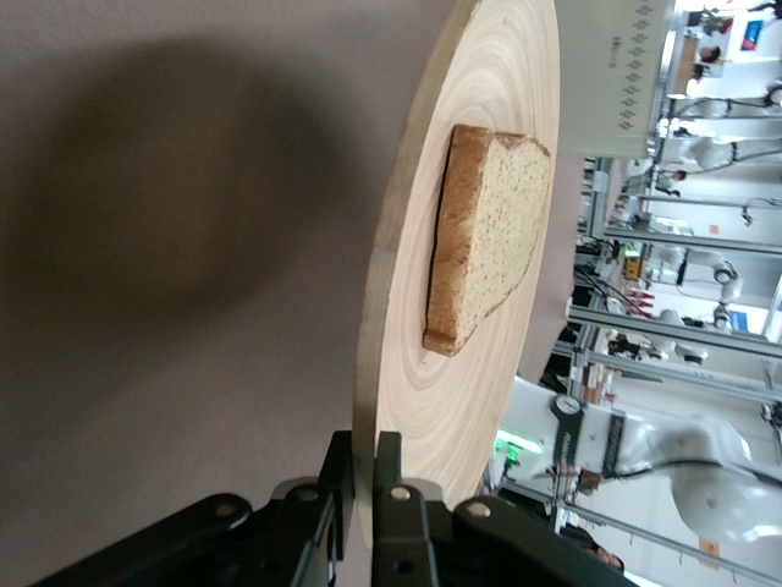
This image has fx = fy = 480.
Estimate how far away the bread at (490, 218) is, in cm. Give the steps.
Physical span ≈ 10.1 cm
Endpoints: (471, 336), (505, 133)
Span in the image = √((505 − 471)² + (336 − 133)²) = 206 px
Depth = focal length × physical span / span in the image = 480 × 10.1 / 206 = 23.5 cm
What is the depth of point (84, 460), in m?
0.203
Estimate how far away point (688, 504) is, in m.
0.725
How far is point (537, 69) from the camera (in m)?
0.261
